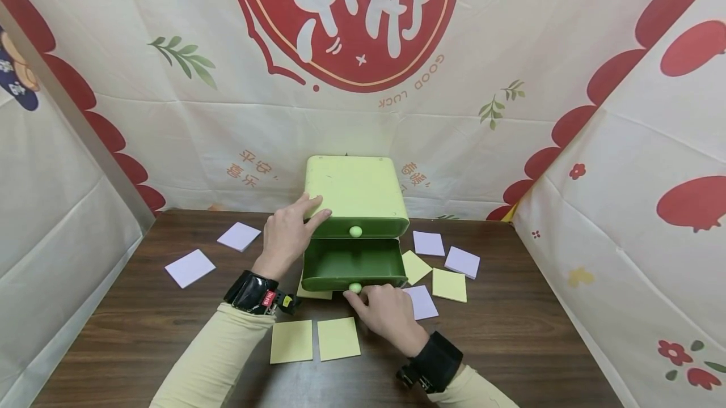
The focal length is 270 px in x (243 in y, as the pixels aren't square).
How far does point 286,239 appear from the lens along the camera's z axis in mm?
406

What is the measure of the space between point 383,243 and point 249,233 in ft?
1.106

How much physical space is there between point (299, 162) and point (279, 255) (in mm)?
303

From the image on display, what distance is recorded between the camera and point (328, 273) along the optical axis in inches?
21.46

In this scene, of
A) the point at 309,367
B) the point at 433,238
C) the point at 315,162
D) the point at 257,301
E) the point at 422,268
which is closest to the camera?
the point at 257,301

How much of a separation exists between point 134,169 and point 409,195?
26.42 inches

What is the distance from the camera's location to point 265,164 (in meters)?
0.622

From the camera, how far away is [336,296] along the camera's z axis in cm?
59.3

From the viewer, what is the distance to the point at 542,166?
65.6 centimetres

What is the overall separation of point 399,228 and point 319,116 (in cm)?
28.8

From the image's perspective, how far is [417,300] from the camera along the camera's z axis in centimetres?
59.1

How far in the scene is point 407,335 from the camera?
39.6 cm

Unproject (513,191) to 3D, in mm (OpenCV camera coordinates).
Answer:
(435, -37, 727)

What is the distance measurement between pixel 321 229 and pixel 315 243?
0.101 meters

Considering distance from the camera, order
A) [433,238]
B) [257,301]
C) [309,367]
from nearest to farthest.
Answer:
1. [257,301]
2. [309,367]
3. [433,238]

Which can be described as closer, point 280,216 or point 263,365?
point 280,216

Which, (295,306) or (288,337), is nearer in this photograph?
(295,306)

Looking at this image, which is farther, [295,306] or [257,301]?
[295,306]

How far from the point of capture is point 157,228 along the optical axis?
67.9 cm

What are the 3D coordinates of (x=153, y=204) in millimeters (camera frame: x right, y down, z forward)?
(-531, 2, 720)

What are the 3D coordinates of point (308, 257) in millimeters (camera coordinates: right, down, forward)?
(-93, 126, 571)

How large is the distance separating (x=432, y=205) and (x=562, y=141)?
0.325m

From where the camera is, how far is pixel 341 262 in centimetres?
57.0
